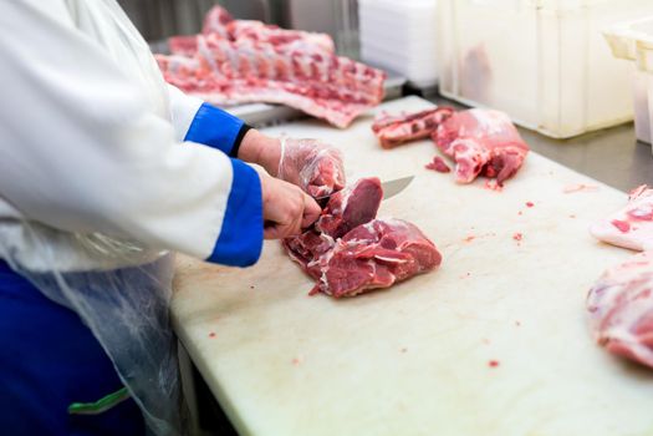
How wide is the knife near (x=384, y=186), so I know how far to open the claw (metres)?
0.024 m
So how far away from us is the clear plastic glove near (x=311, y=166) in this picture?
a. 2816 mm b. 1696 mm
b
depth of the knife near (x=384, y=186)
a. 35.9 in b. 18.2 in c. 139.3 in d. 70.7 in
d
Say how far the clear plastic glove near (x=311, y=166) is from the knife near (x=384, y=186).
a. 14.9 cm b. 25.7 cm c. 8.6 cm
a
